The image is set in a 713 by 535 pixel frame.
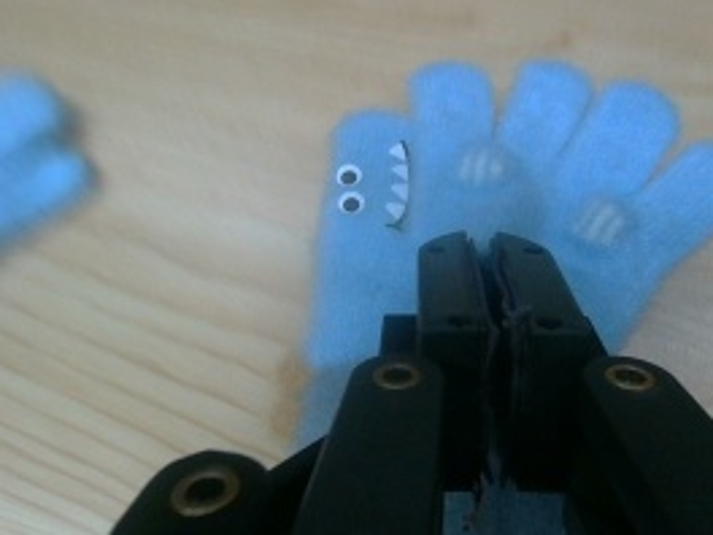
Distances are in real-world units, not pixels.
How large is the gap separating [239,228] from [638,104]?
12.4 cm

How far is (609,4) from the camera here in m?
0.190

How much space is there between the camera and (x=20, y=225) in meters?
0.175

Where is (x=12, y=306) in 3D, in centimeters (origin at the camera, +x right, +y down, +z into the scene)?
(-9.1, 1.0, 16.8)

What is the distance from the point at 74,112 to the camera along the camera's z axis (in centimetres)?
19.4

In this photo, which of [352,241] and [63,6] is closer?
[352,241]

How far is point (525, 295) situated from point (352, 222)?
83 millimetres

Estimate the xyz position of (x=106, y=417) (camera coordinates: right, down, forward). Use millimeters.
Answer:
(-61, 37, 152)

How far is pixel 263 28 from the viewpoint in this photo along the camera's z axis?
201 mm

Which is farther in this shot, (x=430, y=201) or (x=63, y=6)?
(x=63, y=6)

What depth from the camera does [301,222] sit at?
0.168 meters

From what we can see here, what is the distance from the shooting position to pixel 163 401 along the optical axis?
0.152m

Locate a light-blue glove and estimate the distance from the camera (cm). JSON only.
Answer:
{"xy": [552, 155], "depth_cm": 16.4}

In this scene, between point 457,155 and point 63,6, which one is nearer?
point 457,155

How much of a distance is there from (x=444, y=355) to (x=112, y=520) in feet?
0.337

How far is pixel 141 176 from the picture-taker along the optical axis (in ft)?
0.593

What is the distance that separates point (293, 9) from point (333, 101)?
44 mm

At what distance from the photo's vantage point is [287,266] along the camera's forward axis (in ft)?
0.534
